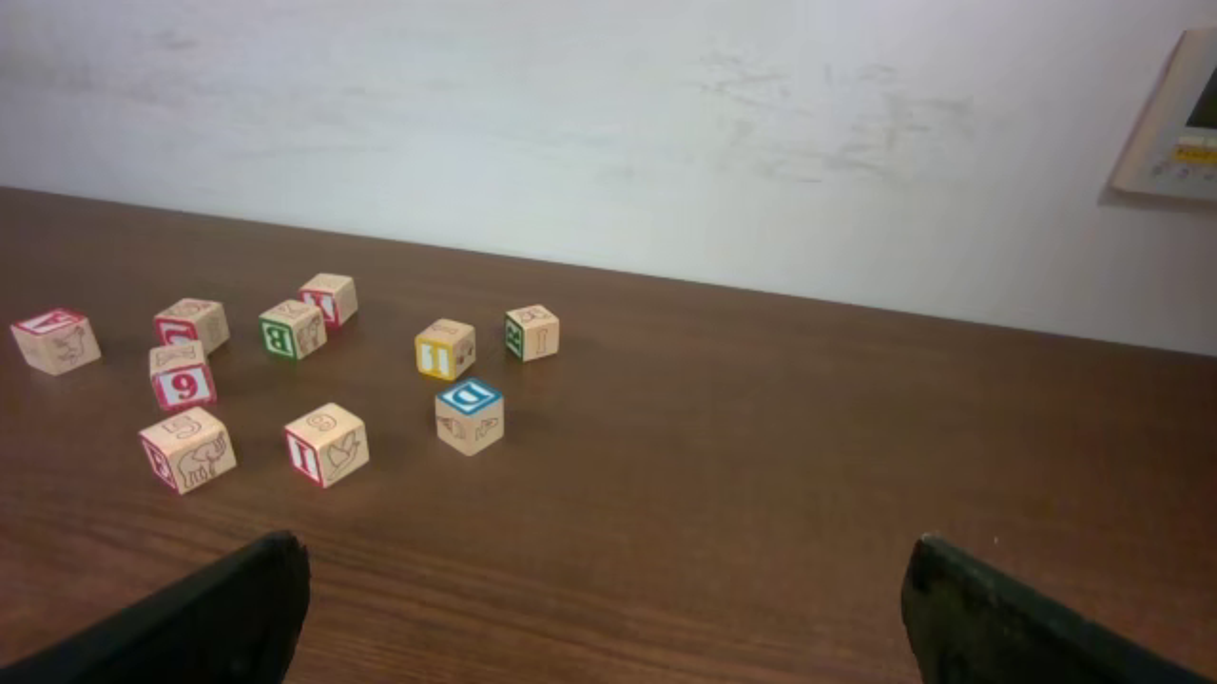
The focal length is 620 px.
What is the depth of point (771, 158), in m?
0.565
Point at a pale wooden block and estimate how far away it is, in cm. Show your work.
Position in the image: (328, 436)
Opposite edges: (294, 463), (364, 425)
Size in pixels = √((364 − 294)² + (463 − 425)²) = 80 px
Actual size ≈ 4.3 cm
Depth = focal length × actual size ÷ size in pixels = 620 × 4.3 ÷ 80 = 33.3 cm
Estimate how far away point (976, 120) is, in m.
0.521
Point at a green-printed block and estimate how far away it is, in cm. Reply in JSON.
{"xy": [276, 333], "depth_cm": 43.8}
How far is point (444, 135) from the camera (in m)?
0.607
